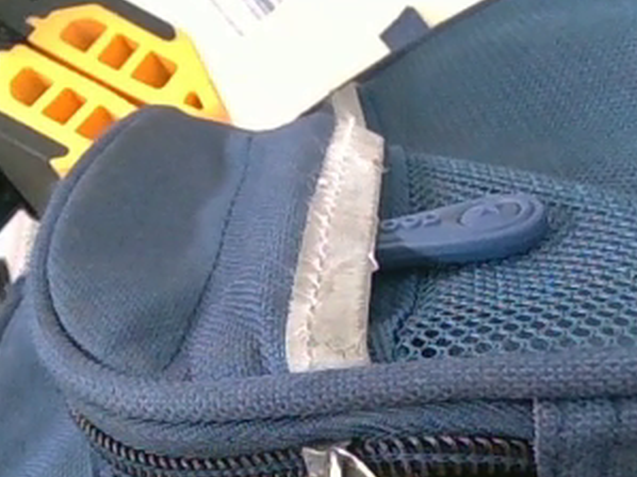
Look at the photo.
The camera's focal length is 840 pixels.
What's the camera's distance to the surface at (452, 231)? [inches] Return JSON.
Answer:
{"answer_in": 4.2}
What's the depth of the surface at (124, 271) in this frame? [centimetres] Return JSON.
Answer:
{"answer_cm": 12.2}
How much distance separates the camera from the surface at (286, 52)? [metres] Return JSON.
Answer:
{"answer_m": 0.582}
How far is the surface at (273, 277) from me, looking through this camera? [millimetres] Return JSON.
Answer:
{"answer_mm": 111}
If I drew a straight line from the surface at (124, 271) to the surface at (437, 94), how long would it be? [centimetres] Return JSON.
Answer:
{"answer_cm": 13.4}
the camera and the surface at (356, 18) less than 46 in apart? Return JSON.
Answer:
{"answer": true}
